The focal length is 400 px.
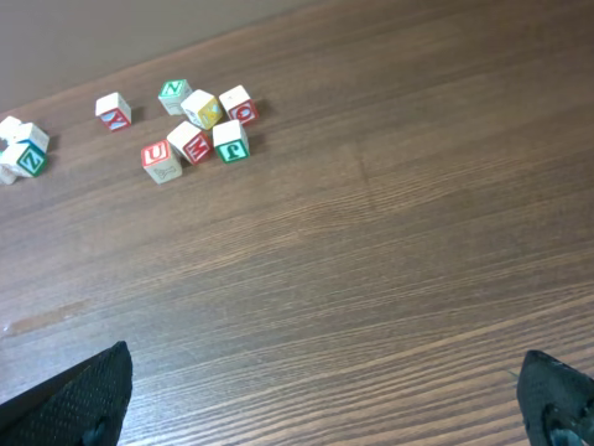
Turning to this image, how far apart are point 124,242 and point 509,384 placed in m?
0.37

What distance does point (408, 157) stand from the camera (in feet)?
1.27

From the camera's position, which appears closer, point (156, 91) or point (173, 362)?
point (173, 362)

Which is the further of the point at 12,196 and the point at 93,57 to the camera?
the point at 93,57

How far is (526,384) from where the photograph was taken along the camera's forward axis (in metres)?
0.09

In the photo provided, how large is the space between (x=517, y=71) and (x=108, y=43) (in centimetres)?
53.5

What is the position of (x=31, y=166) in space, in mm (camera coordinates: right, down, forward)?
(-325, -69, 515)

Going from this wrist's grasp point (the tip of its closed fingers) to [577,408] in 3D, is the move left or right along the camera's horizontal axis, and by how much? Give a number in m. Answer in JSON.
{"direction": "right", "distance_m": 0.045}

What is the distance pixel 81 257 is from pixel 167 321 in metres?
0.14

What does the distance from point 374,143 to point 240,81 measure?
0.21m

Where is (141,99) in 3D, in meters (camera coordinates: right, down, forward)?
(-0.207, -0.165, 0.552)

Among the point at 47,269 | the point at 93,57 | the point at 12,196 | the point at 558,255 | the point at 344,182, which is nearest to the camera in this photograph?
the point at 558,255

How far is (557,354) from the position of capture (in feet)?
0.88

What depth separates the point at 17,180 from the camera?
0.52 metres

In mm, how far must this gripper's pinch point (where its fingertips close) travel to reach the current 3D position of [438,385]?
221

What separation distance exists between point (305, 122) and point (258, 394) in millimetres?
286

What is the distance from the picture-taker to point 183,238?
40.8 cm

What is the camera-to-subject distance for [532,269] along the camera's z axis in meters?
0.30

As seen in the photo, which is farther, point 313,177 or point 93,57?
point 93,57

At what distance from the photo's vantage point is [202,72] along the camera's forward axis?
0.55 m

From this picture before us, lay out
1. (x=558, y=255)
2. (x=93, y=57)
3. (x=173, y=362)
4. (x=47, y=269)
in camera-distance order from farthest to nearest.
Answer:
(x=93, y=57) → (x=47, y=269) → (x=173, y=362) → (x=558, y=255)

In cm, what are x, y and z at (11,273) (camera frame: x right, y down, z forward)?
(-29.9, 5.3, 44.2)

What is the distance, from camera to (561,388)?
7.5cm

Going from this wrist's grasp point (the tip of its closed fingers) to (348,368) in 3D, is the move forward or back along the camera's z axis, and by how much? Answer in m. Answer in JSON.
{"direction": "forward", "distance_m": 0.206}

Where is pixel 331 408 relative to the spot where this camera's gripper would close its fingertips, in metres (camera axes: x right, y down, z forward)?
(0.019, 0.100, 0.195)

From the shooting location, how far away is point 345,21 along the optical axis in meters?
0.53

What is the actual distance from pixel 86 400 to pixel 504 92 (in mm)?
445
